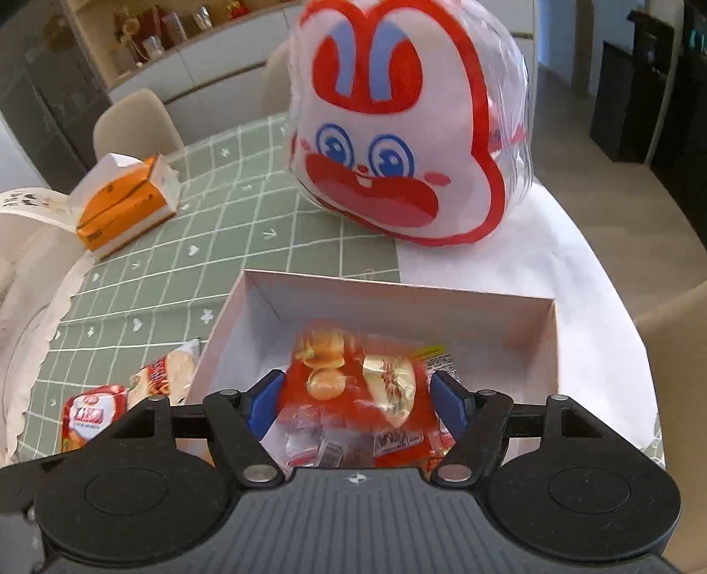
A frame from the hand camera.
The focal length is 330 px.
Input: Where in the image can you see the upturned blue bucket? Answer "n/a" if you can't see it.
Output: n/a
Input: What's the z-distance of the pale packet at (164,375) from the camera in m? Round it. Leave out the unit. Answer "n/a" if you can't see it.
Output: 0.23
Input: Find a big white-and-red rabbit-face bag and give the pixel. Answer "n/a" if you can't see it.
Output: (398,146)
Input: What depth would a depth sensor at the camera report for the green checked tablecloth at (221,239) in m? Round it. Leave out the unit. Answer "n/a" if you can't see it.
Output: 0.34
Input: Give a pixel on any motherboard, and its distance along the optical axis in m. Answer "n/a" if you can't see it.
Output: n/a
